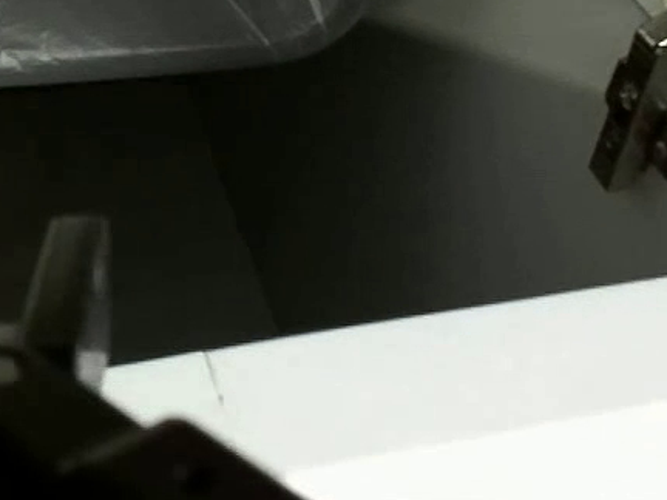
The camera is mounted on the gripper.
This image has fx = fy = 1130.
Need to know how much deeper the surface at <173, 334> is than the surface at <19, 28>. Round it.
50 centimeters.

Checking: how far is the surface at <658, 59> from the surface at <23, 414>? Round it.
37 centimeters

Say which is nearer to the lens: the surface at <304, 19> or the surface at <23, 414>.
Going with the surface at <23, 414>.

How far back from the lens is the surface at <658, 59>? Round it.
I'd estimate 43 centimeters.

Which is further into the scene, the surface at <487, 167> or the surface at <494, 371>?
The surface at <487, 167>.

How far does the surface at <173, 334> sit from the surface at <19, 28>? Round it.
It's about 53 centimeters.

